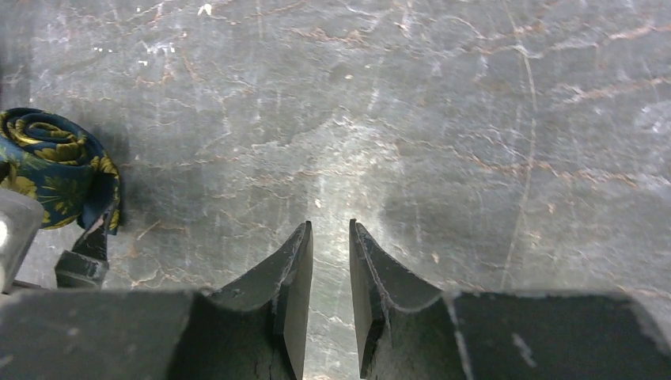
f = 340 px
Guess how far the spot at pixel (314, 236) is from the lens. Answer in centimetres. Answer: 20.6 cm from the camera.
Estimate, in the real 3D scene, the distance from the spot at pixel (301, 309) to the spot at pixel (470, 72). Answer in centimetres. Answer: It's about 13.6 cm.
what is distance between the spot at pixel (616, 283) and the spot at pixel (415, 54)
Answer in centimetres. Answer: Roughly 13.8 cm in a straight line.
